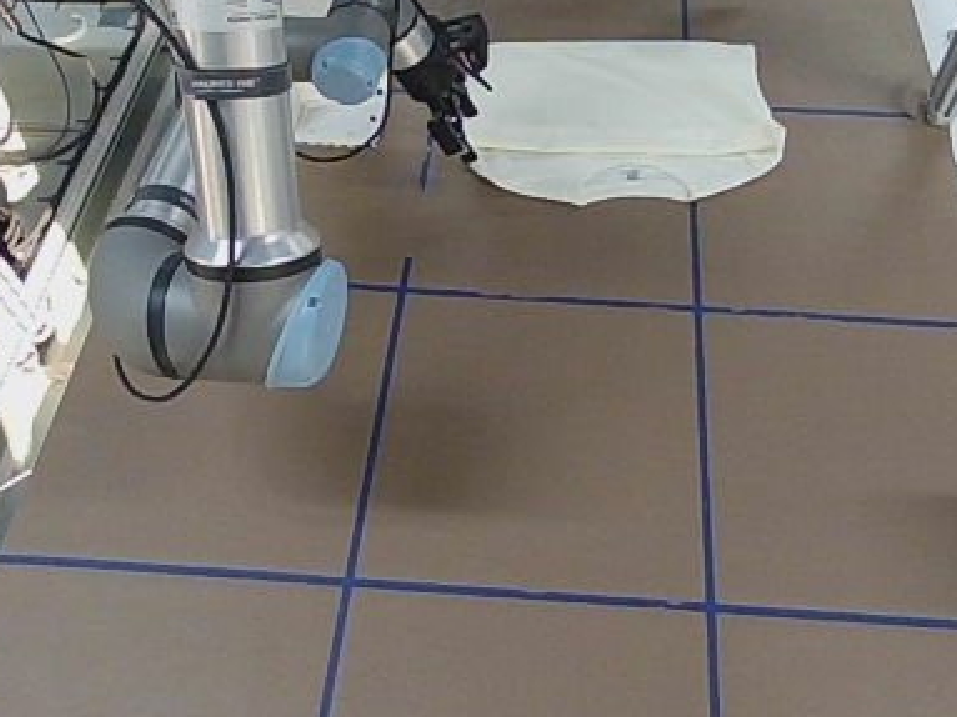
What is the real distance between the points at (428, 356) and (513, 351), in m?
0.110
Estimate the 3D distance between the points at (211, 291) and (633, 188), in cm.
73.7
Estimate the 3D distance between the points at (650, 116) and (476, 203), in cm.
32.2
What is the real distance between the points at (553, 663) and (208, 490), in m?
0.447
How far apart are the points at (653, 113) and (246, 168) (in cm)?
84.3
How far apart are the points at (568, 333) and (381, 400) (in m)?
0.259
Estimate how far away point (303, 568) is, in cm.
102.9
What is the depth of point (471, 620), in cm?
99.7
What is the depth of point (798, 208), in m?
1.341
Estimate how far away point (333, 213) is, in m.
1.329
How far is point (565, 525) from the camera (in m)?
1.058
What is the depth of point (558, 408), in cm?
114.6
